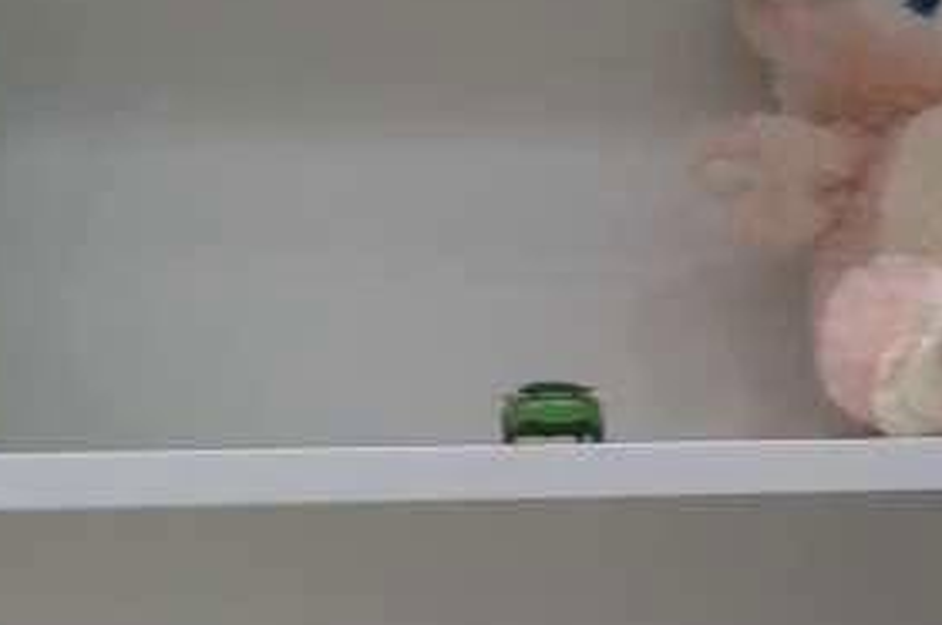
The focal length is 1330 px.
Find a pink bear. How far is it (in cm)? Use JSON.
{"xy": [930, 42], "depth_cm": 59.3}
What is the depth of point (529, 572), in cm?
68.7
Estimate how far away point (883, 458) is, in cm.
45.7
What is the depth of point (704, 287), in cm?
69.2
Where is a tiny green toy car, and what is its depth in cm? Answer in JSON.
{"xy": [550, 411], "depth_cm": 51.2}
